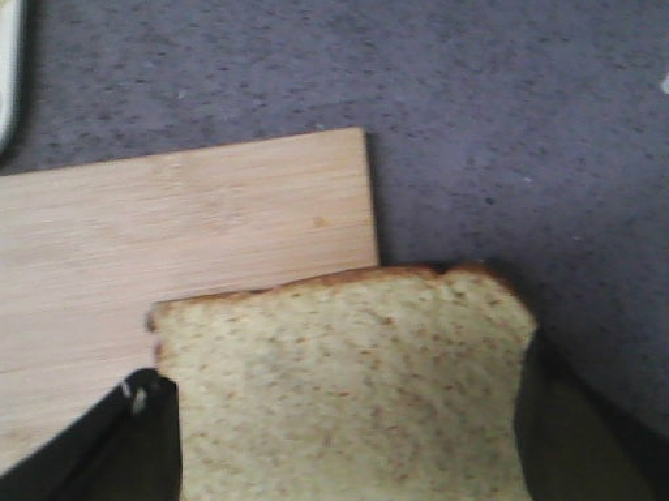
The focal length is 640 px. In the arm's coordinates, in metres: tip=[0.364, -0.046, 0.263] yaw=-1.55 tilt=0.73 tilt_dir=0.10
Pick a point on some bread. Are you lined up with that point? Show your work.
Bread: pixel (342, 412)
Where the gripper would land if lowered vertically: (373, 445)
Offset right in the image ≈ -0.011 m
Offset up in the image ≈ 0.011 m
Image right, in the arm's axes = (cos(yaw), sin(yaw)) = (cos(-1.55), sin(-1.55)) = (0.021, -1.000)
Image up, in the arm's axes = (-sin(yaw), cos(yaw)) = (1.000, 0.021)
Move = offset right · image right + offset up · image up = -0.011 · (0.021, -1.000) + 0.011 · (1.000, 0.021) = (0.011, 0.011) m
Target = tip + move = (0.364, -0.046) + (0.011, 0.011) = (0.375, -0.035) m
Length of the move = √(0.011² + 0.011²) = 0.016 m
Lined up (within 0.02 m)? 0.016 < 0.02, so yes
